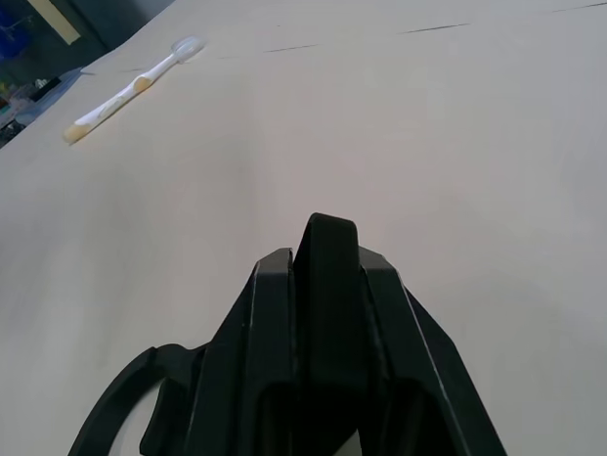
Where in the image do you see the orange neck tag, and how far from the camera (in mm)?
I'd need a view that shows the orange neck tag, and this one doesn't.
Depth reading at the spot at pixel <371, 342>? [mm] Tell me briefly.
Approximately 63 mm.
Point to the whole toothbrush, then give the depth in mm.
<129, 89>, 428 mm
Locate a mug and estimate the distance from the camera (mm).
I don't see a mug.
Next, the distance between the spot at pixel <120, 403> and the spot at pixel <595, 13>. [mm] Tell me briefly.
Best guess: 277 mm.
